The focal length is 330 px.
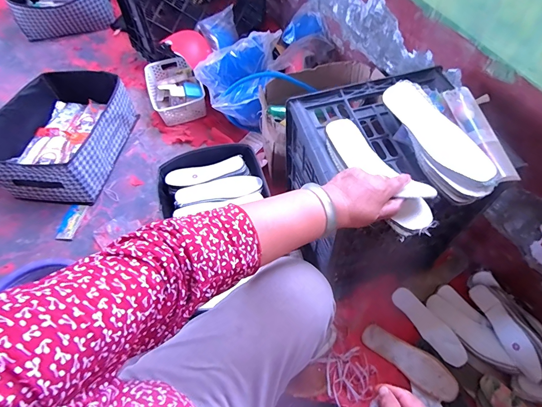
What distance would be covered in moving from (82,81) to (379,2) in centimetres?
105.8

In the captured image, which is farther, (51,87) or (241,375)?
(51,87)

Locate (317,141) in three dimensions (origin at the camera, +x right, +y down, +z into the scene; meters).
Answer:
(0.082, -0.109, 0.582)

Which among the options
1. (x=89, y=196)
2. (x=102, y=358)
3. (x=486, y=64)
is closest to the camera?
(x=102, y=358)

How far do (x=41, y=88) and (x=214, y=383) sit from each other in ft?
4.152

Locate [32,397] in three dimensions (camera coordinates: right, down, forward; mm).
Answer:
(-146, 119, 212)

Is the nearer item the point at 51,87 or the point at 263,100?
the point at 263,100

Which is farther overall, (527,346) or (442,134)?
(527,346)

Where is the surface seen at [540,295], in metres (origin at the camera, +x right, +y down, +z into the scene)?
(0.663, 0.225, 0.797)

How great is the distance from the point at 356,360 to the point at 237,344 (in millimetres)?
505

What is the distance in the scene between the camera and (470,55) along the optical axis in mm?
704

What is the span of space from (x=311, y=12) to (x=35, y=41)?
1366 mm

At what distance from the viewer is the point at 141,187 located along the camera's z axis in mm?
1171

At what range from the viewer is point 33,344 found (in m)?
0.220

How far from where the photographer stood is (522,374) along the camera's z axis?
0.757 m

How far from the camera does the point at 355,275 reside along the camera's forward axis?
2.772 feet

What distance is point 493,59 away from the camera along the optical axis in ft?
2.170

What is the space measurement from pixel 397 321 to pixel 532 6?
721 millimetres

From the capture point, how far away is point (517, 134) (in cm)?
66.4

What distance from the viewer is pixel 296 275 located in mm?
438

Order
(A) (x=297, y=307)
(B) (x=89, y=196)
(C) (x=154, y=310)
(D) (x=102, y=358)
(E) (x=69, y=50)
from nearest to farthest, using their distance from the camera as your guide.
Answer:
1. (D) (x=102, y=358)
2. (C) (x=154, y=310)
3. (A) (x=297, y=307)
4. (B) (x=89, y=196)
5. (E) (x=69, y=50)

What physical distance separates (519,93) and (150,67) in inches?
50.22

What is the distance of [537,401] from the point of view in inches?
29.06
